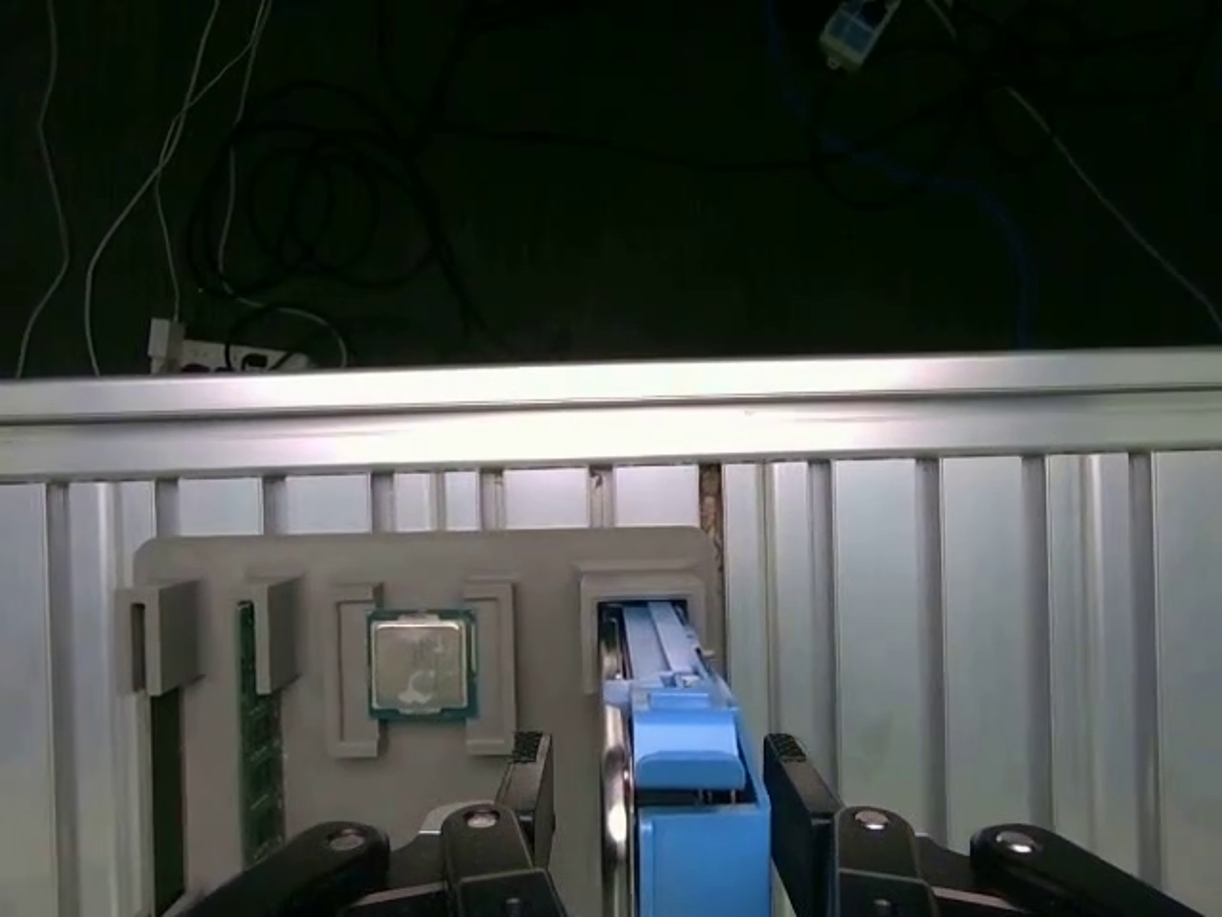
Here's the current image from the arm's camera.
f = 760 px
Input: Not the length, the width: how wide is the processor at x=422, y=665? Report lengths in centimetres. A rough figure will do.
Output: 4 centimetres
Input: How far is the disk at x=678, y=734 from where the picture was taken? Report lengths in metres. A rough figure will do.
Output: 0.13 metres
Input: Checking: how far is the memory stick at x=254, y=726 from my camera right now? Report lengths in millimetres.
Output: 247 millimetres
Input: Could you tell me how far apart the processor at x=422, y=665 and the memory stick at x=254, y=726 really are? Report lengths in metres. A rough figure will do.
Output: 0.06 metres
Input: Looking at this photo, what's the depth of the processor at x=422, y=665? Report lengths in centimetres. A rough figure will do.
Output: 26 centimetres
